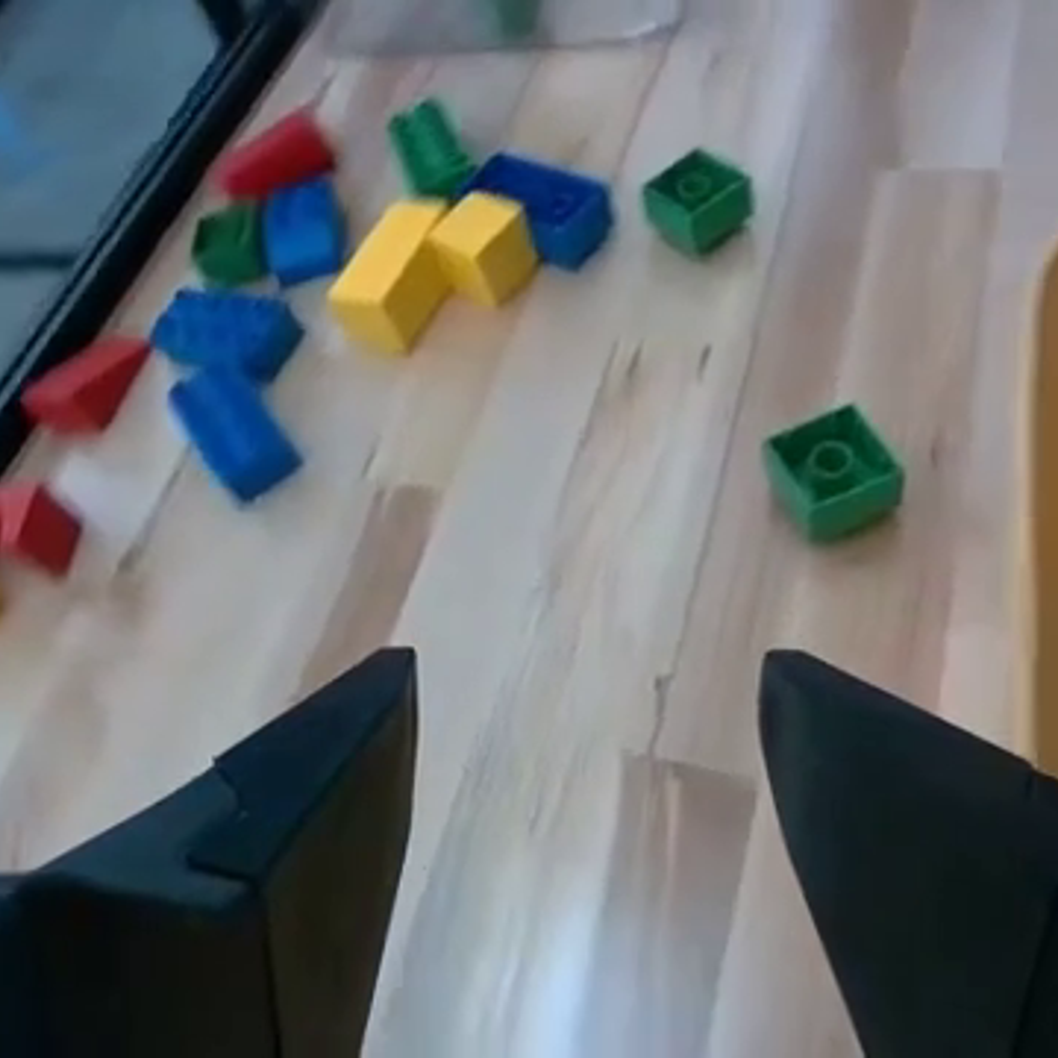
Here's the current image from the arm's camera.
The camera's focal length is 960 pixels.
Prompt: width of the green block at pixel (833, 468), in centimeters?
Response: 3.6 cm wide.

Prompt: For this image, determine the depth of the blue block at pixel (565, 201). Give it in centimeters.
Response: Depth: 39.7 cm.

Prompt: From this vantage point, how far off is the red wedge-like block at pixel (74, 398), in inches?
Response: That's 16.5 in.

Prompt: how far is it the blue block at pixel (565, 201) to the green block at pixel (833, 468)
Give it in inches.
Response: That's roughly 6.8 in.

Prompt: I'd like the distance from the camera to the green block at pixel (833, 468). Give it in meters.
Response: Looks like 0.300 m.

